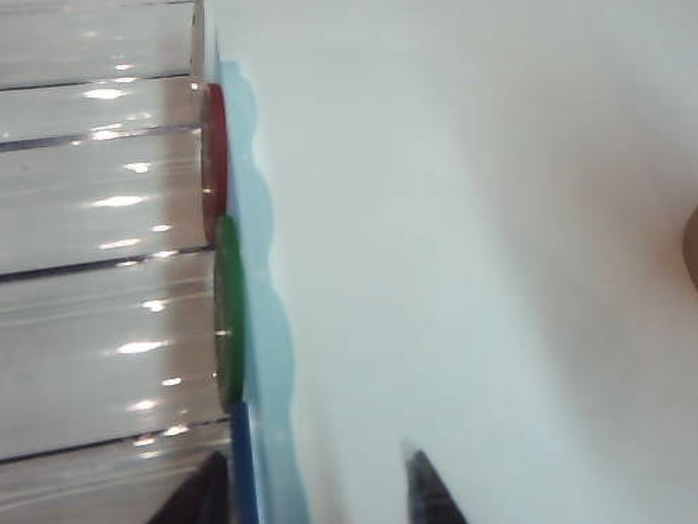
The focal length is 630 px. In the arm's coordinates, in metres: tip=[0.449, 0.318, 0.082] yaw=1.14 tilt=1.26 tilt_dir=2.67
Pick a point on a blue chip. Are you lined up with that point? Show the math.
Blue chip: at (242, 471)
Spot straight below the gripper: (309, 516)
Offset right in the image ≈ -0.012 m
Offset up in the image ≈ -0.003 m
Image right, in the arm's axes = (cos(yaw), sin(yaw)) = (cos(1.14), sin(1.14)) = (0.418, 0.909)
Image up, in the arm's axes = (-sin(yaw), cos(yaw)) = (-0.909, 0.418)
Move = offset right · image right + offset up · image up = -0.012 · (0.418, 0.909) + (-0.003) · (-0.909, 0.418) = (-0.002, -0.012) m
Goal = tip + move = (0.449, 0.318) + (-0.002, -0.012) = (0.447, 0.306) m
Distance to move = √((-0.002)² + (-0.012)²) = 0.012 m
Lined up (within 0.02 m)? 0.012 < 0.02, so yes
